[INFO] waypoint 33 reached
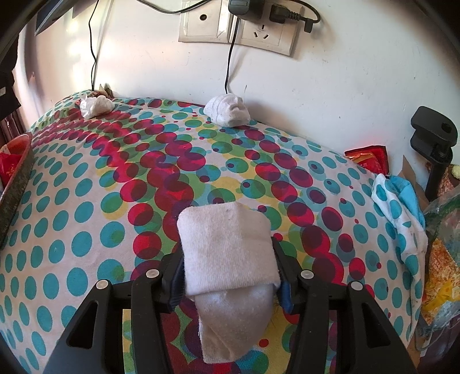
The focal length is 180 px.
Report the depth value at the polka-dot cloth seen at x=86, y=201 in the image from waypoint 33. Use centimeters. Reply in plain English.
I'd say 13.5 centimetres.
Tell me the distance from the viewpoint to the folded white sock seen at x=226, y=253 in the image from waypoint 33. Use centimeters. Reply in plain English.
7.9 centimetres or so.
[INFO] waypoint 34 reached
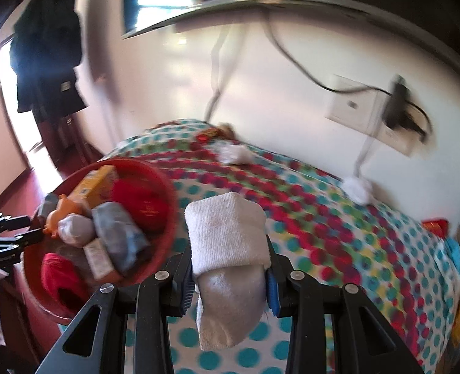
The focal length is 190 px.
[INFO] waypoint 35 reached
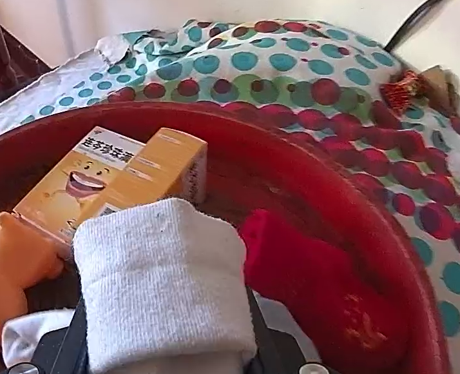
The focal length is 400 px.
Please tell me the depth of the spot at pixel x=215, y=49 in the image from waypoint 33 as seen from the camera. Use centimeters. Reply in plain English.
Roughly 19.3 centimetres from the viewpoint.
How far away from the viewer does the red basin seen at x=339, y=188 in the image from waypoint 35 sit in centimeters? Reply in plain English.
Looks like 23.6 centimetres.
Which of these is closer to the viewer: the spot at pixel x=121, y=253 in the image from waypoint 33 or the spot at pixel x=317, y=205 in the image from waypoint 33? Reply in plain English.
That would be the spot at pixel x=121, y=253 in the image from waypoint 33.
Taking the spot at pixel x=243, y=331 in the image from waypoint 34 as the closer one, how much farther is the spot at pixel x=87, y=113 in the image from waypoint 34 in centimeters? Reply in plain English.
About 111.6 centimetres further away.
